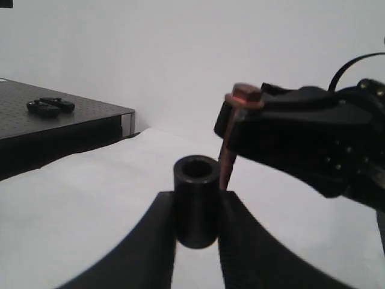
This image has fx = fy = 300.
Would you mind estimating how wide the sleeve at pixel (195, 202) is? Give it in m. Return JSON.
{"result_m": 0.017}

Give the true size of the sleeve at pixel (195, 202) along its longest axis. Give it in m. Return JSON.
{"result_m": 0.035}

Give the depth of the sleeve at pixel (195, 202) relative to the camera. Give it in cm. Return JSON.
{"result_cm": 10.5}

